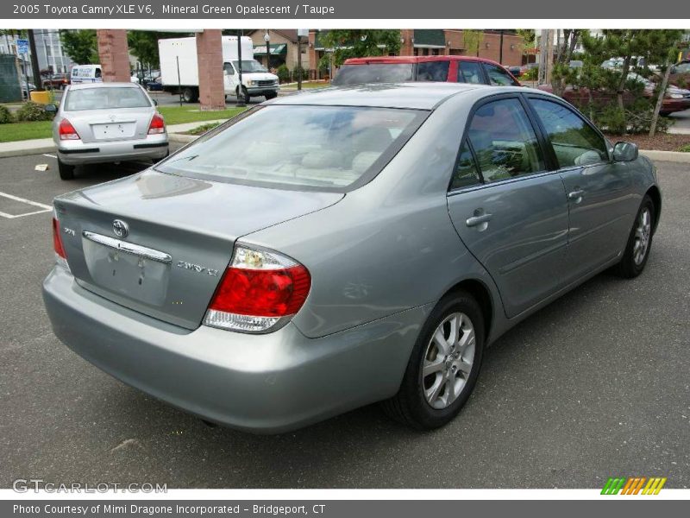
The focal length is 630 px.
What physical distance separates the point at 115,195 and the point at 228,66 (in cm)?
3004

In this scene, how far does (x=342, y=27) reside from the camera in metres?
18.5

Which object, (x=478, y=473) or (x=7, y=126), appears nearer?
(x=478, y=473)

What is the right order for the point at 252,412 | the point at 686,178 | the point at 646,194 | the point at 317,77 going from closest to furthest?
the point at 252,412 < the point at 646,194 < the point at 686,178 < the point at 317,77

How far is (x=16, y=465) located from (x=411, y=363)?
1.82 m

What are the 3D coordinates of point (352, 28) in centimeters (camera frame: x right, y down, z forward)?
(22, -682, 1864)

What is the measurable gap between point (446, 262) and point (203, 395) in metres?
1.21

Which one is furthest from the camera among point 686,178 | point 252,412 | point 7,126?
point 7,126

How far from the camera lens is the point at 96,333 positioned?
271cm

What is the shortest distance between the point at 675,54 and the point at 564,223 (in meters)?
10.8

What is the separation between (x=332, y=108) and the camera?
135 inches

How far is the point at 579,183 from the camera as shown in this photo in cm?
402

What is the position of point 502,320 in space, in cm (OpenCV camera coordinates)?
(86, 34, 344)

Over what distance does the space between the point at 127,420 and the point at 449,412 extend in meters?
1.62

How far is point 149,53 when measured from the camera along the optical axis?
191 feet

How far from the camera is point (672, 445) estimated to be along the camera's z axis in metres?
2.93

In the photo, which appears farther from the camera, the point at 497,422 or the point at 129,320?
the point at 497,422

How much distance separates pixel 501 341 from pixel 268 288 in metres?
2.31

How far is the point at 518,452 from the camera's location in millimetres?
2895

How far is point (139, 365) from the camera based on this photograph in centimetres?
254

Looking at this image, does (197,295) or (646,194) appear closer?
(197,295)

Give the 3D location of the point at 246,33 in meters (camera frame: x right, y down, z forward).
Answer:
(-11.16, -25.48, 71.25)

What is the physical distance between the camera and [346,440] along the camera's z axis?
119 inches
